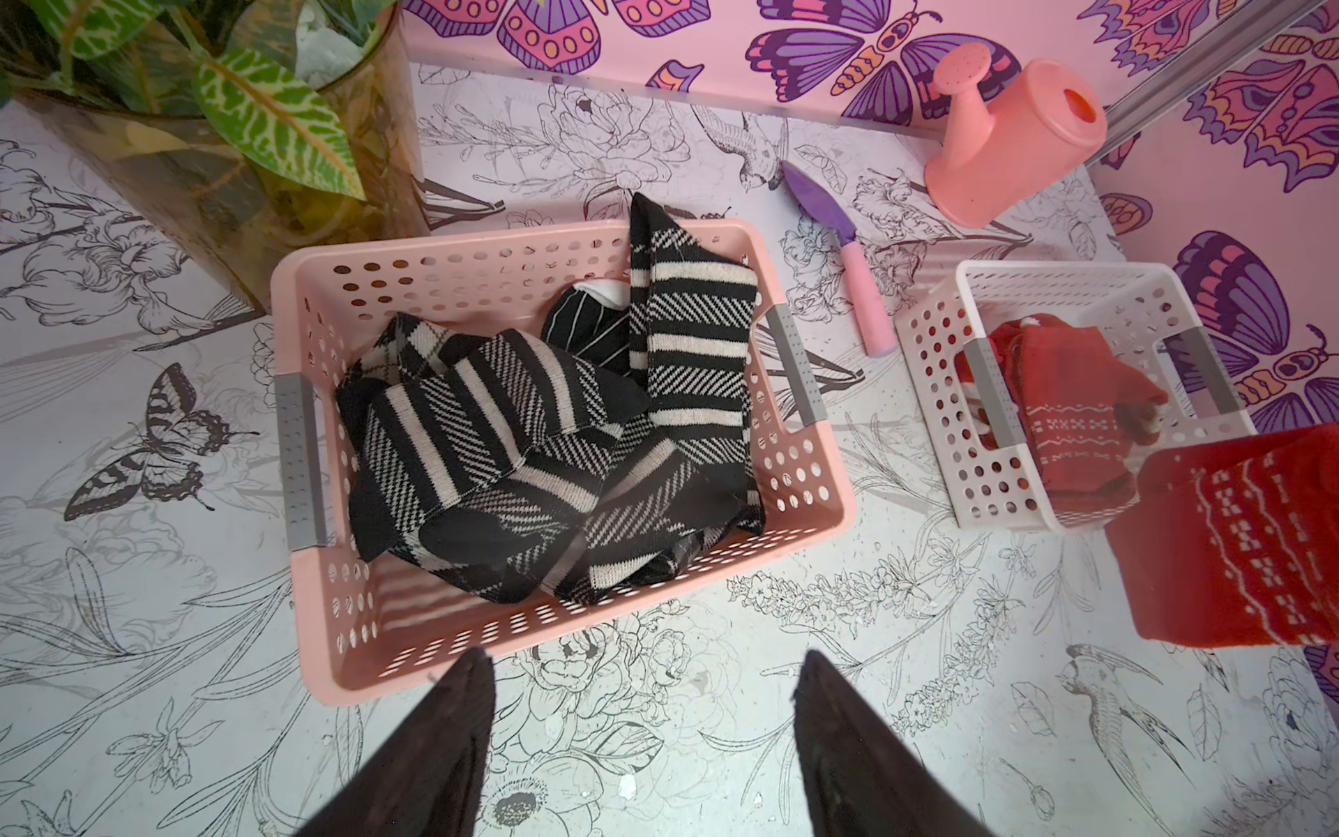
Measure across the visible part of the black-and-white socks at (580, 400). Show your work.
True size ~ 25.6 cm
Endpoints: (338, 408), (748, 395)
Apparent size = sqrt((748 - 338)**2 + (408 - 395)**2) = 410 px
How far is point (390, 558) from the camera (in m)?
0.28
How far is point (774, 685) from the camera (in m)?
0.33
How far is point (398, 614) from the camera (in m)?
0.28
